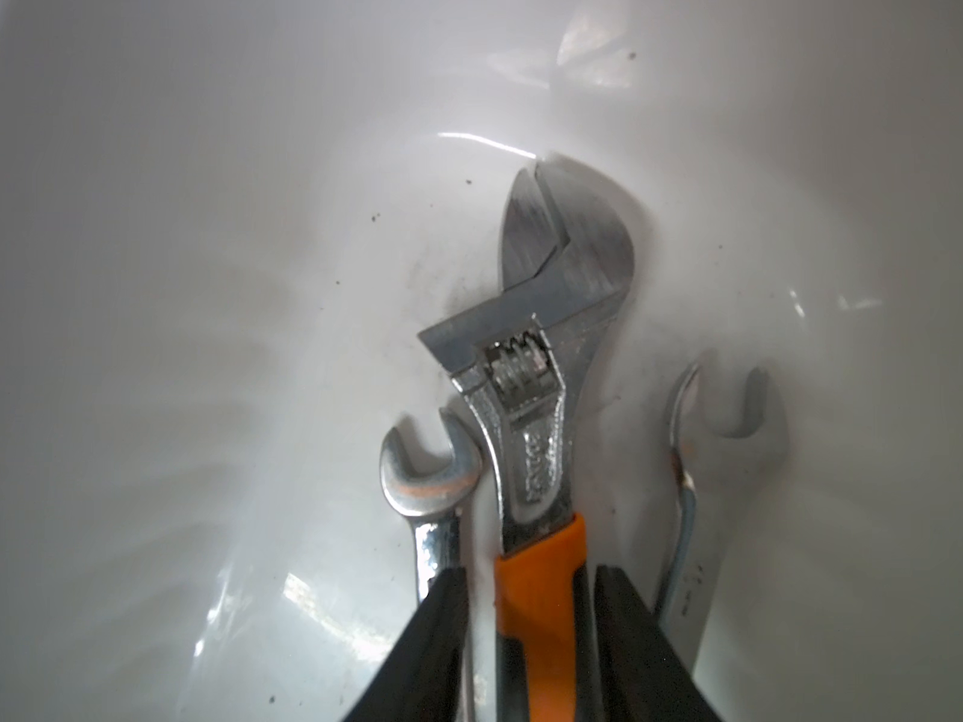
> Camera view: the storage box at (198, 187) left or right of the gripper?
left
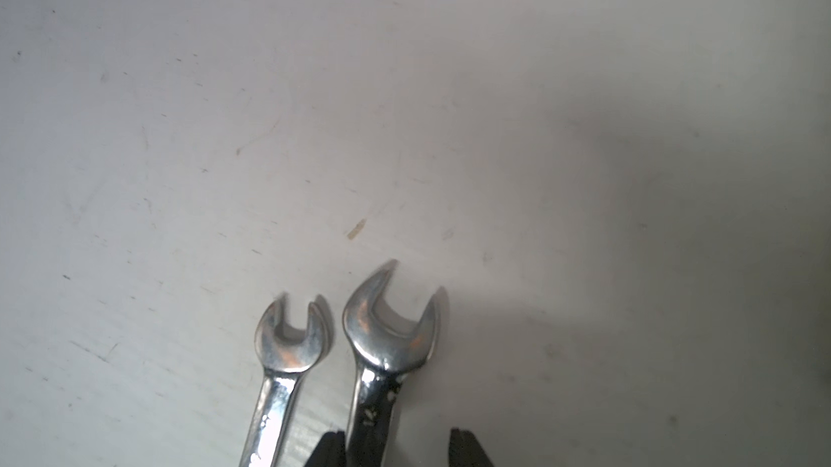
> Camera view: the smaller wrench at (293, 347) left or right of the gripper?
left
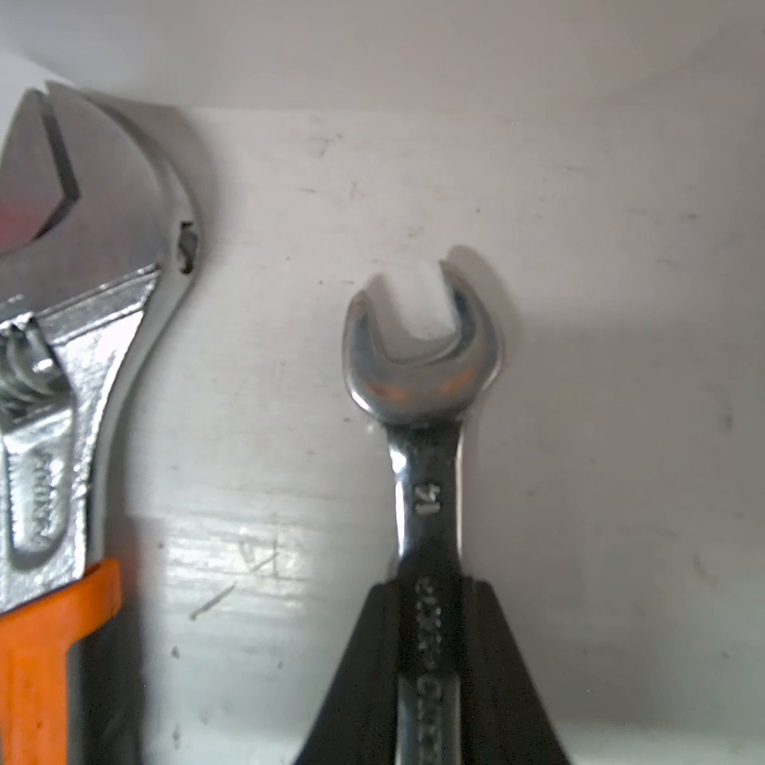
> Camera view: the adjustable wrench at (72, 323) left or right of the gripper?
left
